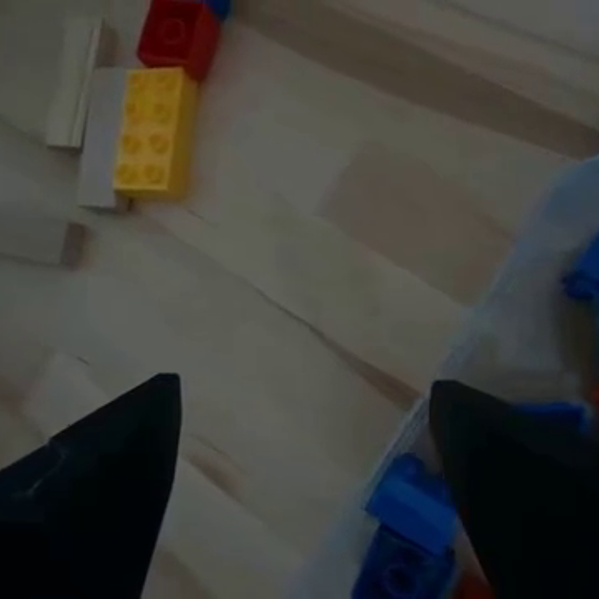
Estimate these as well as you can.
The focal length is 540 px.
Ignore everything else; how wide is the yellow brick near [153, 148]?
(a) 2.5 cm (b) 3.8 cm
b
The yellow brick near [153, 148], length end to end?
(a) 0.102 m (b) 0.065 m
b
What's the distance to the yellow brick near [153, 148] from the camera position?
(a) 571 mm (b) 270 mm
b
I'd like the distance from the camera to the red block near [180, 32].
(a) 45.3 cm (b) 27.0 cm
b
